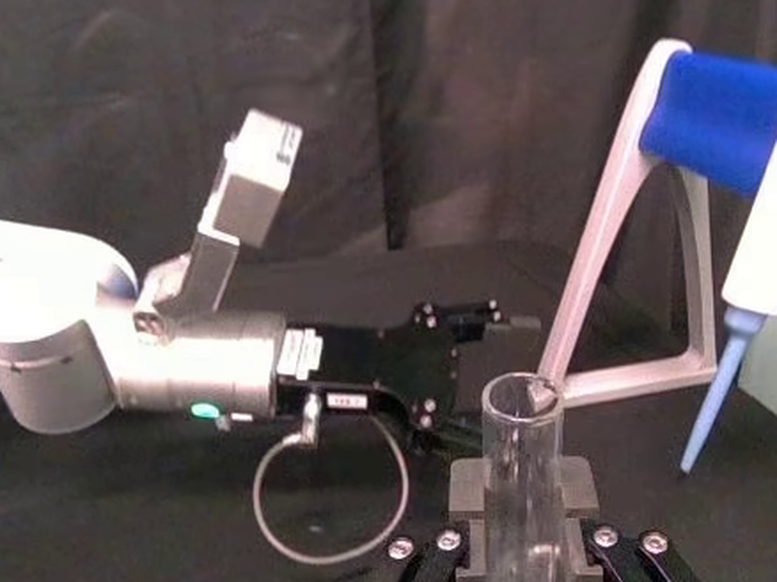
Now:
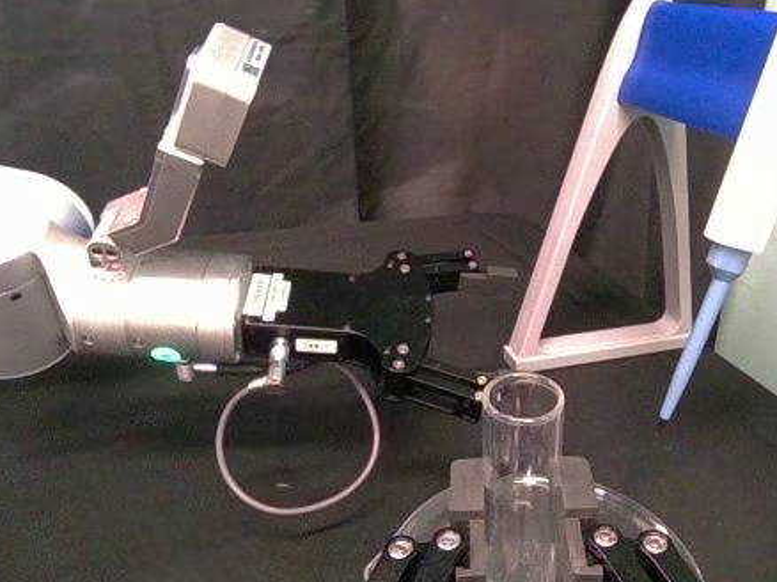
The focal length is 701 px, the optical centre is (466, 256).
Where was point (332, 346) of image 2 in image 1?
[362, 402]
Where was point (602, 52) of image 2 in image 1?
[625, 85]
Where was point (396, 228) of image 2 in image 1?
[424, 256]
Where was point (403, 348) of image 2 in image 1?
[430, 405]
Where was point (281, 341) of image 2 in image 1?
[313, 398]
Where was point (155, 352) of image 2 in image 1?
[195, 408]
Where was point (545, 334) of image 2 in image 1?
[571, 370]
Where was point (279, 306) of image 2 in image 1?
[311, 364]
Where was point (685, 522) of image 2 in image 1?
[708, 570]
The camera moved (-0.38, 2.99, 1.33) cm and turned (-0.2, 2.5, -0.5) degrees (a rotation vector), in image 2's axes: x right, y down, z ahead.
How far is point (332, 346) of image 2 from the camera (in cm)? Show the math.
Match in image 1: (362, 402)
Lens distortion: small
Corrected for the turn = (362, 402) rotated by (0.2, -2.5, 0.5) degrees = (329, 399)
Disparity in y = 399 − 346 = 53 px
Pixels from centre = 399 − 256 = 143 px
Depth = (focal length × move down − pixels from centre × move ahead) / disparity = (701 × 2.99 − 143 × 1.33) / 53 = (2095.99 − 190.19) / 53 = 1905.8 / 53 = 36.0 cm
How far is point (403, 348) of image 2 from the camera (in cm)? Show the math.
Match in image 1: (430, 405)
Lens distortion: small
Corrected for the turn = (430, 405) rotated by (0.2, -2.5, 0.5) degrees = (398, 402)
Disparity in y = 402 − 348 = 54 px
Pixels from centre = 402 − 256 = 146 px
Depth = (focal length × move down − pixels from centre × move ahead) / disparity = (701 × 2.99 − 146 × 1.33) / 54 = (2095.99 − 194.18) / 54 = 1901.81 / 54 = 35.2 cm
